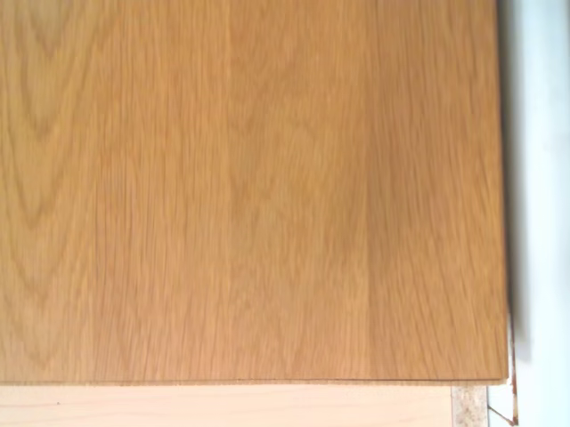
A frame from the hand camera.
lens-to-spot at column 154, row 318 distance: 0.20 metres
lens-to-spot at column 191, row 319 distance: 0.20 metres
range to the spot at column 152, row 350: 0.20 metres
the spot at column 109, row 291 z-depth: 0.20 metres
the spot at column 276, row 73 distance from viewpoint: 0.21 metres
straight-line distance the spot at column 109, row 291 to the spot at column 346, row 355: 0.09 metres
the spot at column 154, row 285 to the spot at column 276, row 73 dist: 0.09 metres
